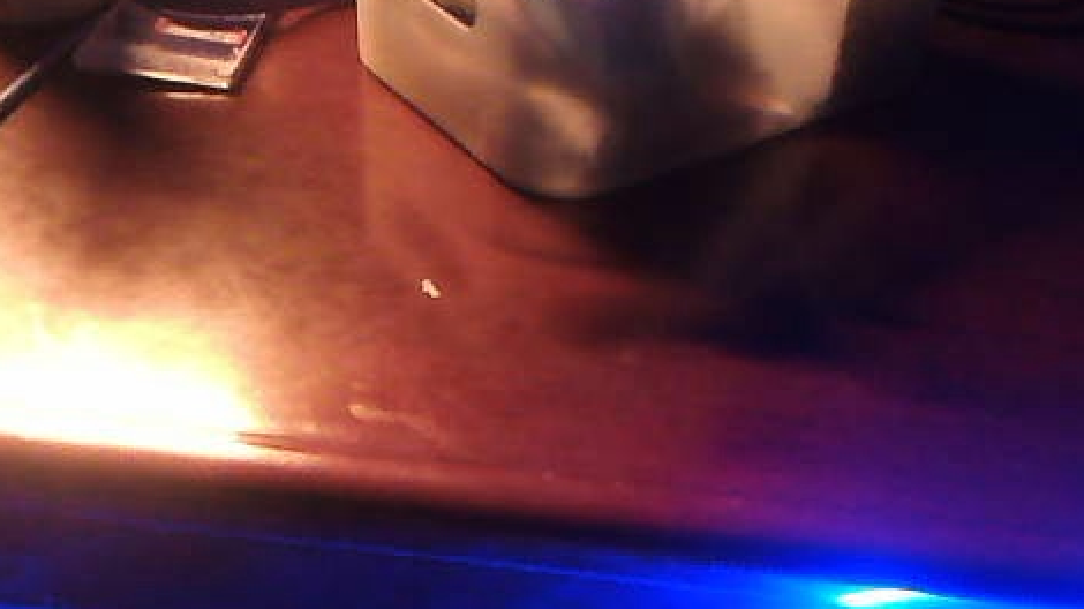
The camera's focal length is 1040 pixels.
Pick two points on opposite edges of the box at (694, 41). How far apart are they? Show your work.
True size ≈ 23.2 cm
Edge pixels: (358, 17), (917, 57)
Size in the image = √((917 − 358)² + (57 − 17)²) = 560 px
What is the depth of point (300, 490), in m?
0.259
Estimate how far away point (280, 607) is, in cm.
27.4
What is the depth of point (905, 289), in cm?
34.5
